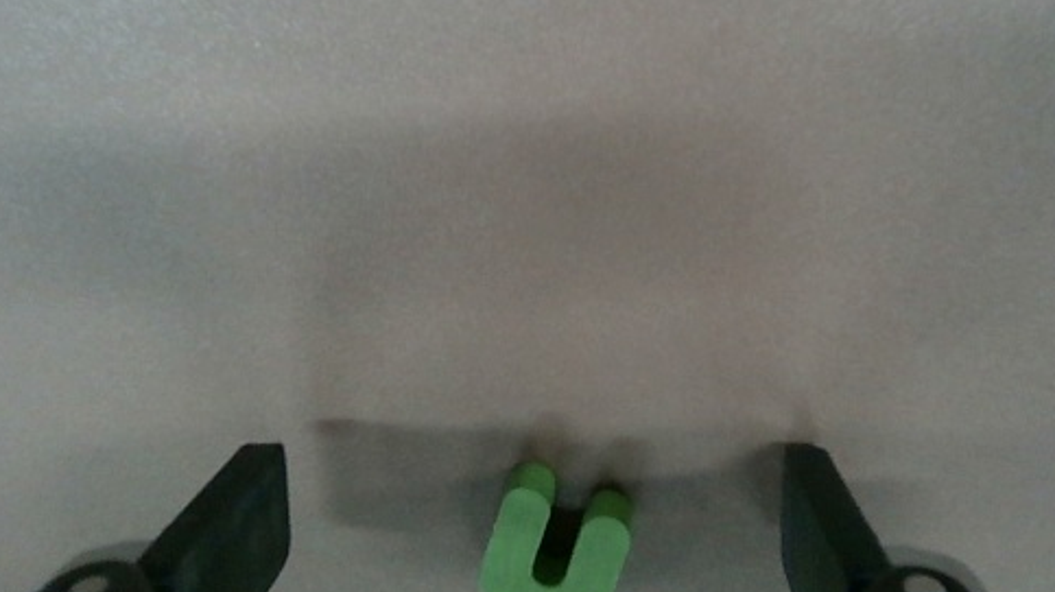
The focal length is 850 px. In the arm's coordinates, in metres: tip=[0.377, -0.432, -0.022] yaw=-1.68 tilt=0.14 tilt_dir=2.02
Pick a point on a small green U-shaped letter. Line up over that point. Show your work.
Small green U-shaped letter: at (560, 590)
Where the gripper would land: (534, 495)
Gap right in the image ≈ 0.008 m
Gap up in the image ≈ -0.005 m
Image right, in the arm's axes = (cos(yaw), sin(yaw)) = (cos(-1.68), sin(-1.68)) = (-0.109, -0.994)
Image up, in the arm's axes = (-sin(yaw), cos(yaw)) = (0.994, -0.109)
Move = gap right × image right + gap up × image up = 0.008 × (-0.109, -0.994) + (-0.005) × (0.994, -0.109) = (-0.006, -0.007) m
New position = tip + move = (0.377, -0.432) + (-0.006, -0.007) = (0.371, -0.439) m
Length of the move = √((-0.006)² + (-0.007)²) = 0.009 m
Lined up before the move (within 0.02 m)? 0.009 < 0.02, so yes
